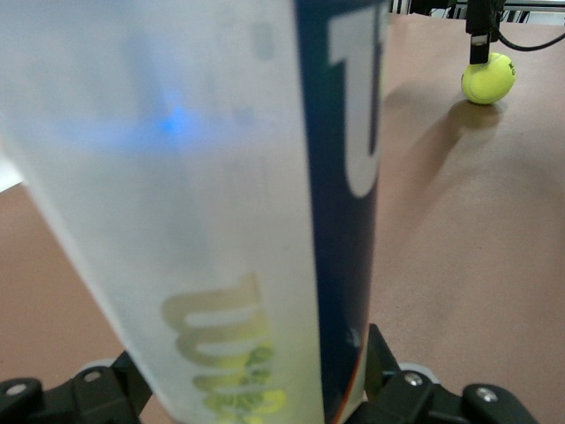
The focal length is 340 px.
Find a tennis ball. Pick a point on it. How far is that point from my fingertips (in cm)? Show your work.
Where the fingertips would meet: pixel (263, 345), depth ≈ 16.4 cm
Tennis ball: pixel (487, 81), depth ≈ 45.8 cm
Ahead = object depth − fingertip depth = 45.8 − 16.4 = 29.4 cm
Right of the fingertips ≈ 28.4 cm
Down from the fingertips ≈ -24.3 cm
Straight-line distance = √(ahead² + right² + down²) = √(29.4² + 28.4² + (-24.3)²) = 47.6 cm
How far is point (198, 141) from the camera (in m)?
0.07
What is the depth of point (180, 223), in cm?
7.2
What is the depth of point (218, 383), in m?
0.10
